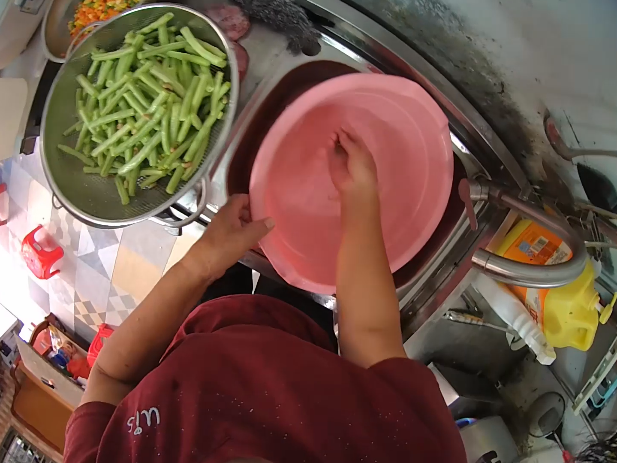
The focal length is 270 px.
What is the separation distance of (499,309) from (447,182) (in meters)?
0.260

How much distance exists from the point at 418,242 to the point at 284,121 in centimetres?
36.1

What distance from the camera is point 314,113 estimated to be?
48.2 cm

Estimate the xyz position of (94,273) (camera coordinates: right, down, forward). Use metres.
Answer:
(-1.278, 0.247, 1.196)

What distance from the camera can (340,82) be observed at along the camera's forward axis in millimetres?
321

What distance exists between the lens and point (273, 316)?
1.225ft

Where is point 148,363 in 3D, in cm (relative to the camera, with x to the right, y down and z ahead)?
(-18.8, 15.7, 24.5)

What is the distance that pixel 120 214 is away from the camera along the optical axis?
0.877 feet

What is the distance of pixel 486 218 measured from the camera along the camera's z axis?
0.481 m

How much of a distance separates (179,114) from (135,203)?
5.19 inches

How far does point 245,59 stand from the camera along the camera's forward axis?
338 millimetres

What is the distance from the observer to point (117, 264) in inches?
46.62

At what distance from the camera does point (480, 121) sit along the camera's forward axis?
332 mm

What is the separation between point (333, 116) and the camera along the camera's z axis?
0.488 meters

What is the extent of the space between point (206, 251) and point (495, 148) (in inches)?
18.25

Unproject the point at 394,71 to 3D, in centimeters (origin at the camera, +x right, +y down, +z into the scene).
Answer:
(14.4, -25.7, 35.7)
